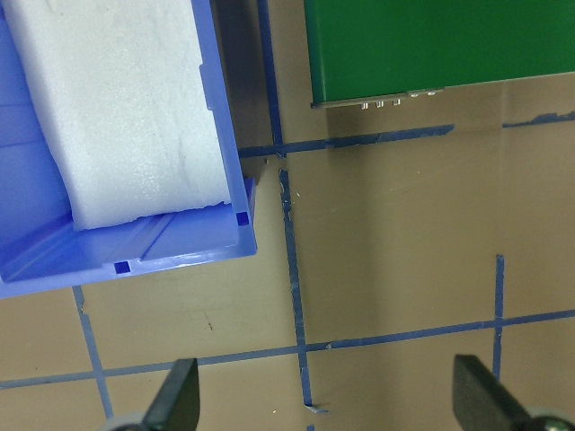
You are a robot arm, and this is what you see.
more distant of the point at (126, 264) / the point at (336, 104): point at (336, 104)
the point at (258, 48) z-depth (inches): 16
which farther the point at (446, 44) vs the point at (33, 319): point at (33, 319)
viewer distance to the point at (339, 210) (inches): 18
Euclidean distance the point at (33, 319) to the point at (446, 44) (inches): 20
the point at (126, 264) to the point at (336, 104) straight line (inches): 8
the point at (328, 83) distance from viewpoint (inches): 14
